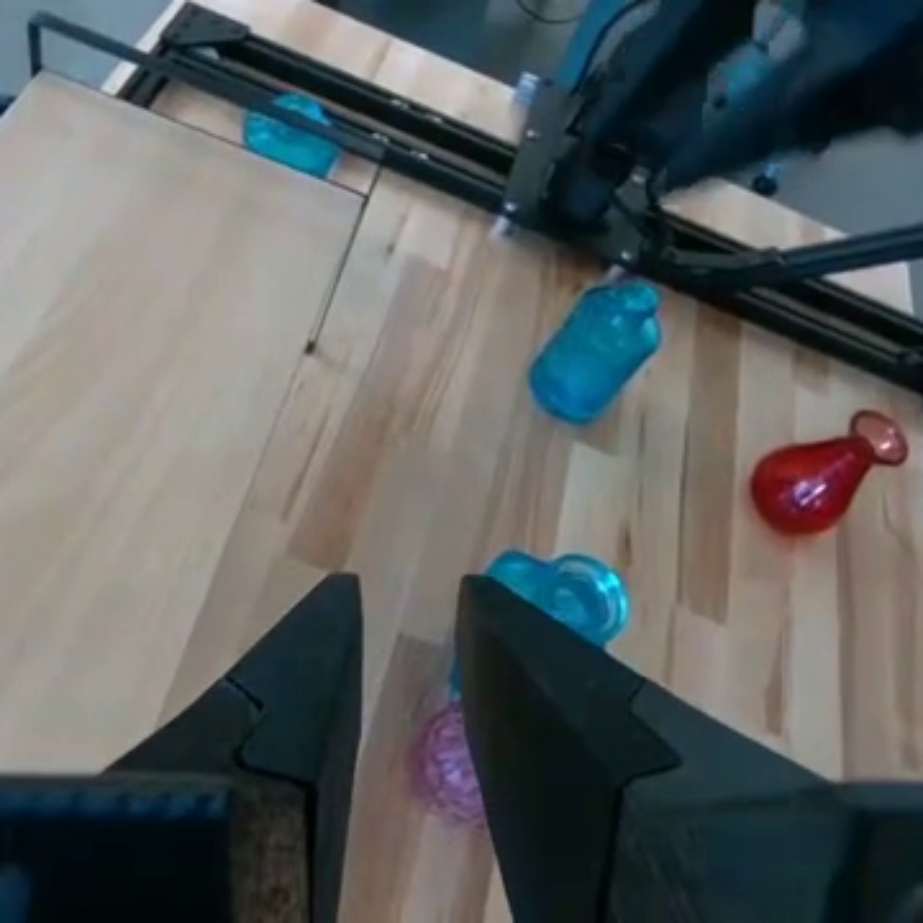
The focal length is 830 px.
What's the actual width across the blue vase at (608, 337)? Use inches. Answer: About 2.3 in, judging by the image.
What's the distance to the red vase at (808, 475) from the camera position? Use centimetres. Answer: The depth is 59.0 cm.
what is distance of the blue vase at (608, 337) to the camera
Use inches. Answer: Maybe 22.4 in.
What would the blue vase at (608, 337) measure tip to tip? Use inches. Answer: Probably 4.6 in.
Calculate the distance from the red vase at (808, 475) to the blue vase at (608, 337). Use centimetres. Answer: Around 18.0 cm.
